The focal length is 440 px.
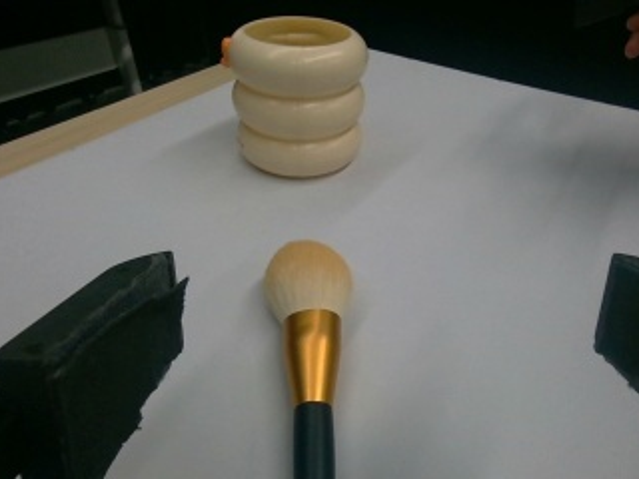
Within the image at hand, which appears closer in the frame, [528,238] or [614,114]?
[528,238]

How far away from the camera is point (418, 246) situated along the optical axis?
0.944 ft

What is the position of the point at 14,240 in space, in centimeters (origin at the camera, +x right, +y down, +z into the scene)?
(-19.5, 0.1, 29.1)

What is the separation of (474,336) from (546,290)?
64 millimetres

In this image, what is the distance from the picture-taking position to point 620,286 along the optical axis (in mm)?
74

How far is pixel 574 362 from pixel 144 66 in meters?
2.40

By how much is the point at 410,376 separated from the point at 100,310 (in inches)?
6.95

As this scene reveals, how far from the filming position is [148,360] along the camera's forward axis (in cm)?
7.8

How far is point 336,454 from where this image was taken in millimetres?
186

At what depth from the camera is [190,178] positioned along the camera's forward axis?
0.35 metres

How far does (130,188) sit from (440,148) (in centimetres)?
26.1

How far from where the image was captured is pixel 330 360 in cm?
20.1

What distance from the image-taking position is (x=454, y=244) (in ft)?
0.95

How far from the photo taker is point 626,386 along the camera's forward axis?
0.21 meters

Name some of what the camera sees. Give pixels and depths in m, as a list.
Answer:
- gold ferrule (312, 340): 0.205 m

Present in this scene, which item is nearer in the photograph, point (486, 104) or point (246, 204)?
point (246, 204)

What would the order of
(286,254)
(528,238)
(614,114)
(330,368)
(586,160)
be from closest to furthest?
(330,368) → (286,254) → (528,238) → (586,160) → (614,114)

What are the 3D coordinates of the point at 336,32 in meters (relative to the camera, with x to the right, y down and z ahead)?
(0.014, -0.161, 0.336)
